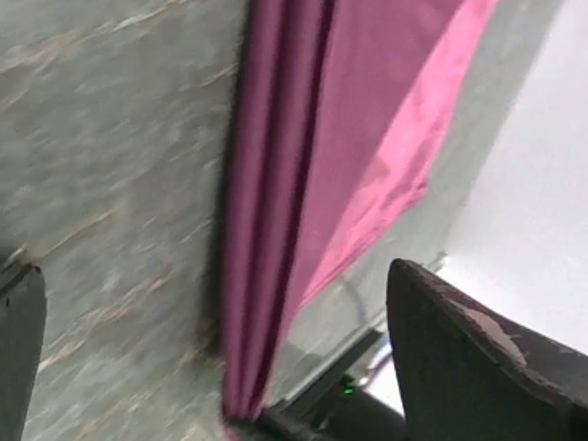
Measured from the camera, the surface at (563, 122) is 67.7 cm away.
The distance from the surface at (329, 79) to the surface at (446, 420) is 12.6 cm.
The surface at (406, 289) lies at roughly 13.6 cm from the camera.
